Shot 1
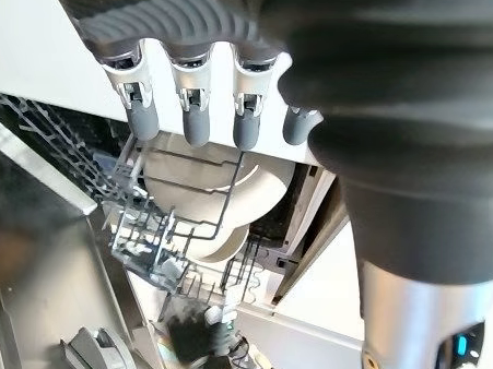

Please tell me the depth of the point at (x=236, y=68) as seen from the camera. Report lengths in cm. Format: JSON {"answer_cm": 14.8}
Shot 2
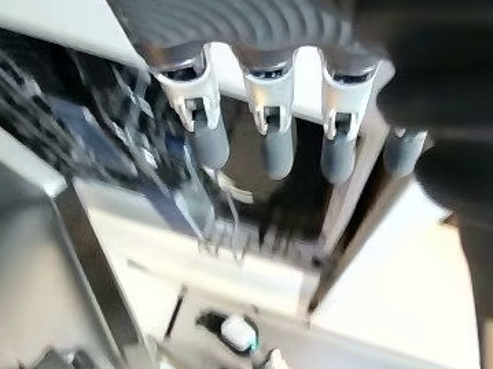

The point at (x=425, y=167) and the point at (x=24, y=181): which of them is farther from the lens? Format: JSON {"answer": "point at (x=24, y=181)"}
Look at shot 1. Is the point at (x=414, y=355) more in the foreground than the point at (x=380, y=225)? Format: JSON {"answer": false}
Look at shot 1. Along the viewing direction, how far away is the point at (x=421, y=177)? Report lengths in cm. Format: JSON {"answer_cm": 6.7}
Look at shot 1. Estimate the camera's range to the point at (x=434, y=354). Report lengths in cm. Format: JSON {"answer_cm": 10.4}
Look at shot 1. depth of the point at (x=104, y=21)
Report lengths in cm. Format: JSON {"answer_cm": 8.6}
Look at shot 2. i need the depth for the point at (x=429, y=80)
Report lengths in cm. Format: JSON {"answer_cm": 6.6}
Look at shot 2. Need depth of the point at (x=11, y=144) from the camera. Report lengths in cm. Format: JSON {"answer_cm": 66.5}
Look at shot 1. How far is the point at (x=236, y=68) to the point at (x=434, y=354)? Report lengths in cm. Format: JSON {"answer_cm": 12.4}
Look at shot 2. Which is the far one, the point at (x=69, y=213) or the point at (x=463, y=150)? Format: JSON {"answer": "point at (x=69, y=213)"}
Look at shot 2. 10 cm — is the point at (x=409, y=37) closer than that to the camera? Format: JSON {"answer": true}
